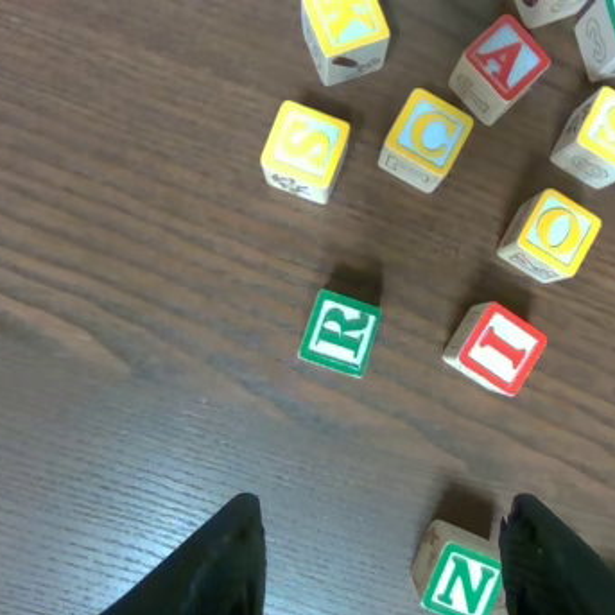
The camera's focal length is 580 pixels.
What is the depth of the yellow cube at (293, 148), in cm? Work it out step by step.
True span ≈ 3.0 cm
Edge pixels: (269, 139), (339, 165)
Span in the image = √((339 - 269)² + (165 - 139)²) = 75 px
Depth = focal length · true span / span in the image = 580 · 3.0 / 75 = 23.2 cm
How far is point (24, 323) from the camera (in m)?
0.254
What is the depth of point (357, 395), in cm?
26.9
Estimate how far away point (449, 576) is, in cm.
24.2
